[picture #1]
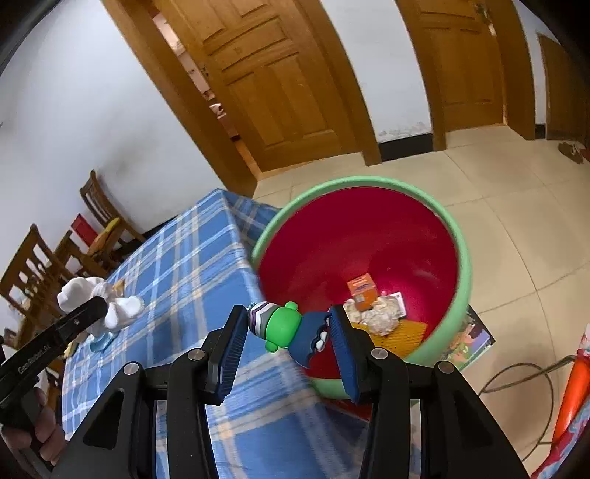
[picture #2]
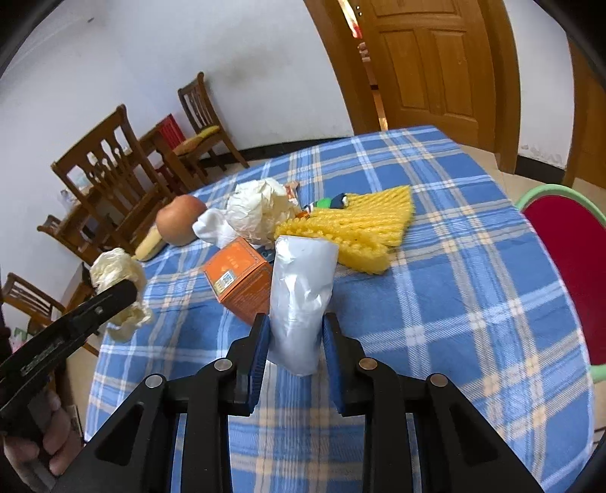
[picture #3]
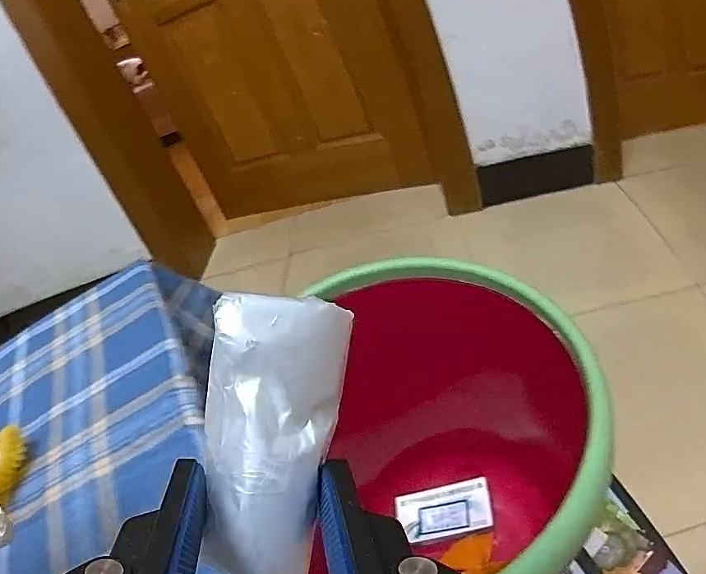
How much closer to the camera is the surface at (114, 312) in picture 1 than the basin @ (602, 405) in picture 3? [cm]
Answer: 7.4 centimetres
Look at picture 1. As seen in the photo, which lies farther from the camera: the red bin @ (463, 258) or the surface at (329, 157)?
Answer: the surface at (329, 157)
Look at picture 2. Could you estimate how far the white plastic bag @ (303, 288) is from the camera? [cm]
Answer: 11.2 centimetres
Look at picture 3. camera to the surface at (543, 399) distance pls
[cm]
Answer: 32.2 centimetres
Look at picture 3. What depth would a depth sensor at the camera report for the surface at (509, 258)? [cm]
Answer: 119.5 centimetres
